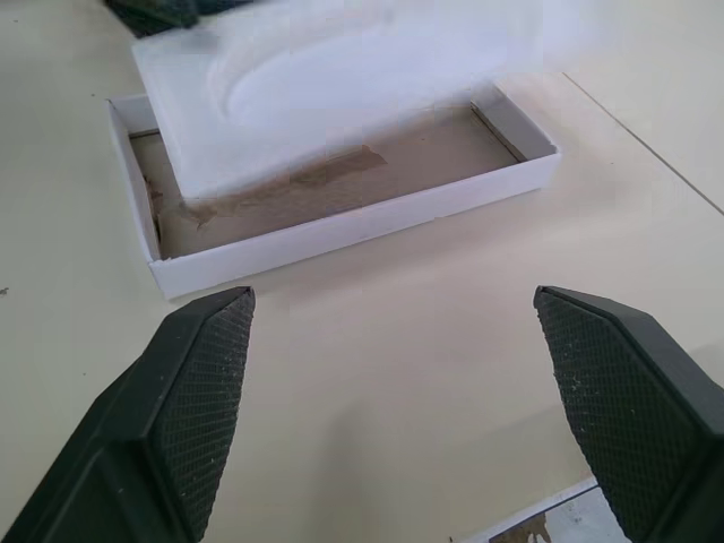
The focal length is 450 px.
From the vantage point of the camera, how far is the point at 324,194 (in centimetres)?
20.7

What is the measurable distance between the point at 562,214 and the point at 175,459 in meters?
0.195

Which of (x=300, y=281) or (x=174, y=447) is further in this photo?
(x=300, y=281)

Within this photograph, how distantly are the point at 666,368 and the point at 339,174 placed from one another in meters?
0.171

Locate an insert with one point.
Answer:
(338, 79)

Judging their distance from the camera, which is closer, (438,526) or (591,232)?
(438,526)

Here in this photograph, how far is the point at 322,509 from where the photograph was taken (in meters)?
0.128

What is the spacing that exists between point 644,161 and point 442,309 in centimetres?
14.7

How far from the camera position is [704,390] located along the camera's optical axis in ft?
0.199

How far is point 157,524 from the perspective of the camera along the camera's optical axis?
6.1cm

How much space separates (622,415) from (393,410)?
0.087 meters

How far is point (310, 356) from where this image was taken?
15.6 centimetres

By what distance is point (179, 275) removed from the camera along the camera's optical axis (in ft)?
0.546

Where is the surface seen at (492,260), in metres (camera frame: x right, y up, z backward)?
(0.057, 0.004, -0.188)

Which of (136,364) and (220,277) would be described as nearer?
(136,364)

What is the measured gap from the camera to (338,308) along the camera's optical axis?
170 mm

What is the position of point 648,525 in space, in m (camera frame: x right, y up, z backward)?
(0.042, -0.037, -0.064)

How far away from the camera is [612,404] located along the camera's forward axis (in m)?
0.072
